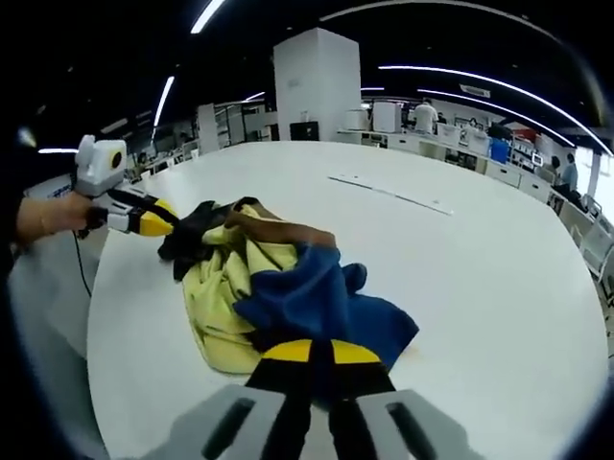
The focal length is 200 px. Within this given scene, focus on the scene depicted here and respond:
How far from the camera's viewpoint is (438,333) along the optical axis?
5.37 inches

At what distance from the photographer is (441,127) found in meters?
1.54

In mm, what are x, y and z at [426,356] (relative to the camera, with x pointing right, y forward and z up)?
(84, 121, -85)

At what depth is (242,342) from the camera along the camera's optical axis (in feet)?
0.44

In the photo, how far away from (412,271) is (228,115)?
6.71 m

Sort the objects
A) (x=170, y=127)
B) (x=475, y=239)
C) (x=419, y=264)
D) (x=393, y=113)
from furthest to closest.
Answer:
(x=170, y=127) > (x=393, y=113) > (x=475, y=239) > (x=419, y=264)

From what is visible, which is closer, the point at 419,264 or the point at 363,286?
the point at 363,286

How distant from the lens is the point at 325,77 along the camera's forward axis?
6.710 feet

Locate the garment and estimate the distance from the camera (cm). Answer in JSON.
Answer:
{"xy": [245, 278], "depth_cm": 14.7}

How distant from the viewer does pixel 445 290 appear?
0.565 feet

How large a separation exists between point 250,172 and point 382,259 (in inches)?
20.68

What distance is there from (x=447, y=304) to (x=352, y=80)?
3.50 m

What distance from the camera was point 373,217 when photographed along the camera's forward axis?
0.991ft

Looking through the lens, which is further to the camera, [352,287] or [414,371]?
[352,287]

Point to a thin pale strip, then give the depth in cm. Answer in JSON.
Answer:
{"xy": [393, 195], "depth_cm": 37.4}

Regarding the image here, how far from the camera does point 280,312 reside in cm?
12.0

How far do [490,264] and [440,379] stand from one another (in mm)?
180

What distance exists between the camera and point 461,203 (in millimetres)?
349

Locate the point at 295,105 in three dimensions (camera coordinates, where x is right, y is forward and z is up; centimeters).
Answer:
(-31.2, 246.1, 208.7)
